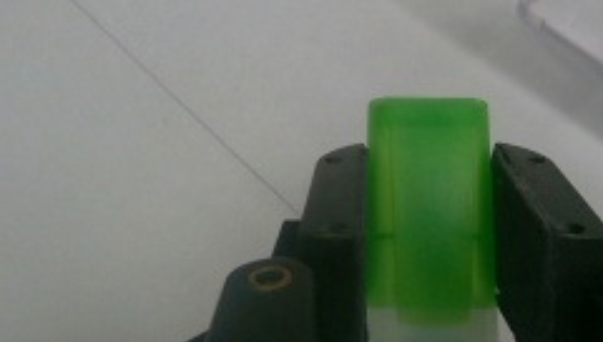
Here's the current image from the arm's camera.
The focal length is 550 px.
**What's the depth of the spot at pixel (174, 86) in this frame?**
The spot at pixel (174, 86) sits about 8 inches away.

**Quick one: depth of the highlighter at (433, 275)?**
Close to 3 inches.

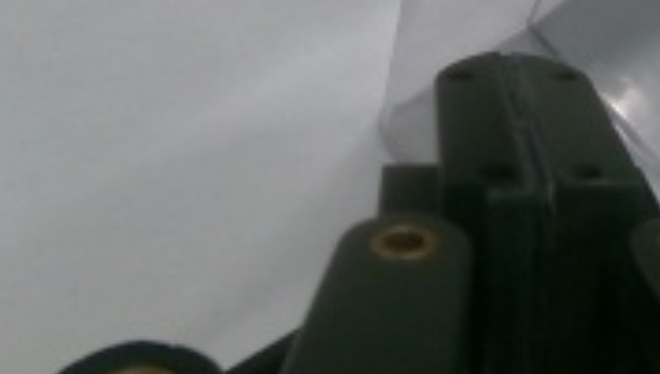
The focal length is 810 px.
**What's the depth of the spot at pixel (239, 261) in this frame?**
The spot at pixel (239, 261) sits about 6 inches away.

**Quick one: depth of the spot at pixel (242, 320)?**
Close to 5 inches.

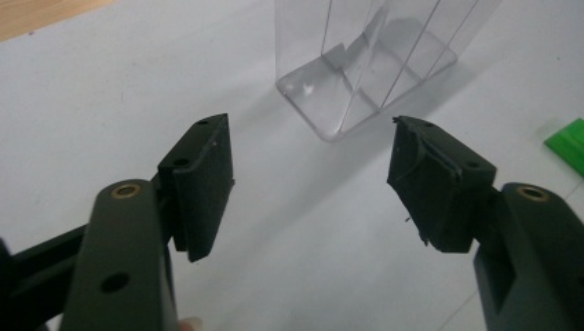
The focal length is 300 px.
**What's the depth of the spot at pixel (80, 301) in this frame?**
The spot at pixel (80, 301) sits about 2 inches away.

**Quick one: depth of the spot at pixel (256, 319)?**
Close to 5 inches.

